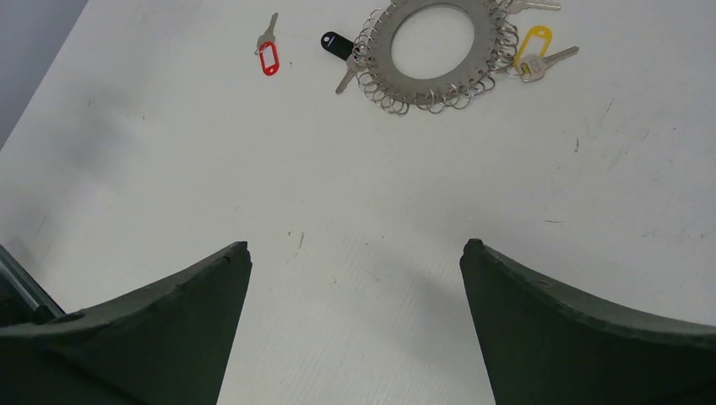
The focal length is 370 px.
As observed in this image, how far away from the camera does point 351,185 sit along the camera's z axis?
1.207 feet

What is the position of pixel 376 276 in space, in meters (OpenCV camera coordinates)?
(0.017, 0.065, 0.336)

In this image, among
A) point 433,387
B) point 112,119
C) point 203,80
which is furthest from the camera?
point 112,119

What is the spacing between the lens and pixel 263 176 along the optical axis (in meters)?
0.409

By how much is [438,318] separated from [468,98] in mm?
205

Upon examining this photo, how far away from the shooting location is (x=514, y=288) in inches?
3.97

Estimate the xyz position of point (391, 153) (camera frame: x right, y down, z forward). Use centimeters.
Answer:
(3.2, -5.1, 36.1)

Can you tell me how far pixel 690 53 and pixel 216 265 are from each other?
383 millimetres

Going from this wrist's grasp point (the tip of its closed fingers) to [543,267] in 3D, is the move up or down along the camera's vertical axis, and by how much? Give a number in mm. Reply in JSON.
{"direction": "down", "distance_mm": 32}

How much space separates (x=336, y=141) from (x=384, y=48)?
113mm

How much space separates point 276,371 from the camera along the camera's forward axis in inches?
13.70

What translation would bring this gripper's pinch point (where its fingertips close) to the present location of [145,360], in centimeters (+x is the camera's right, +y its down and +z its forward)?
(-4.4, 1.5, -7.2)

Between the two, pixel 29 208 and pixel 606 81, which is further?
pixel 29 208

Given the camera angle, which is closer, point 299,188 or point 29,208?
point 299,188

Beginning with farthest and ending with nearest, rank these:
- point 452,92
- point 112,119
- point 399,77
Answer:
point 112,119, point 399,77, point 452,92

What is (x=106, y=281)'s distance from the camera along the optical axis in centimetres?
45.8

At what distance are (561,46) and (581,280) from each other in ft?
0.680

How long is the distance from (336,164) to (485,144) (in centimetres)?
14.8

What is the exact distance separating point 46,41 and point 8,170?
24.0 cm

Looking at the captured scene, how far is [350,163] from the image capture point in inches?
14.74

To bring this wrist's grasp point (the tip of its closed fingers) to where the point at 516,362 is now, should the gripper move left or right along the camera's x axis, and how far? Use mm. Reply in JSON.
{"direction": "right", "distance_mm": 45}

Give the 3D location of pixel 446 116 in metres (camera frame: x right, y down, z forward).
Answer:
(0.084, -0.085, 0.350)

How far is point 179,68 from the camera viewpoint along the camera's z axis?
0.507 meters

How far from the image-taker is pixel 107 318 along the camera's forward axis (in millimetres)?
73

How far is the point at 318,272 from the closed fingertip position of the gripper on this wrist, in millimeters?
217

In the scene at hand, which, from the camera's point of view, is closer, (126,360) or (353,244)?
(126,360)

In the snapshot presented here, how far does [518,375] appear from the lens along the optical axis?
99 millimetres
